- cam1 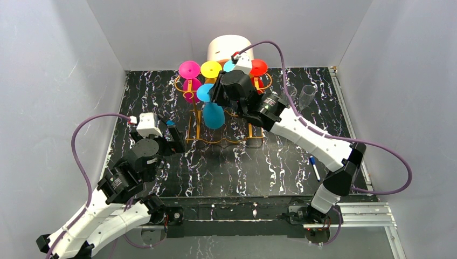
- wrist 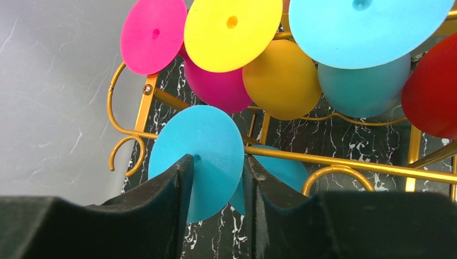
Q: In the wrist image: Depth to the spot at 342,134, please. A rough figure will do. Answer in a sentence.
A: It's roughly 425 mm from the lens.
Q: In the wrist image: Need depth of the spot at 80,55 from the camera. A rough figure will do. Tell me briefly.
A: 559 mm or so.
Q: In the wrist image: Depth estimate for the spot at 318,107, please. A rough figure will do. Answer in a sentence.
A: The depth is 456 mm.
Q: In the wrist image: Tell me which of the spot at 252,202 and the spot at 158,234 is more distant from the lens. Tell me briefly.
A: Probably the spot at 252,202.
